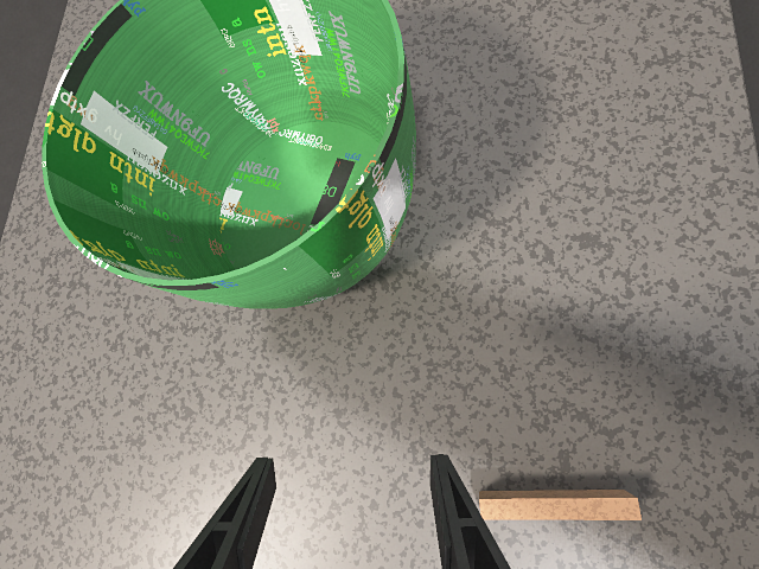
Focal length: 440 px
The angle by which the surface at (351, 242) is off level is 88°.
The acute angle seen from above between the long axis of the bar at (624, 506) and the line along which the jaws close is 2°.
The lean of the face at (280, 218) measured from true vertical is 90°.
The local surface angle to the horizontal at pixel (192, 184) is 74°.
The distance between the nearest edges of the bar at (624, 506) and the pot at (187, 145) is 13.6 cm.
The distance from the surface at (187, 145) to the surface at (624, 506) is 34.3 cm.
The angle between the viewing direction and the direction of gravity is 19°.
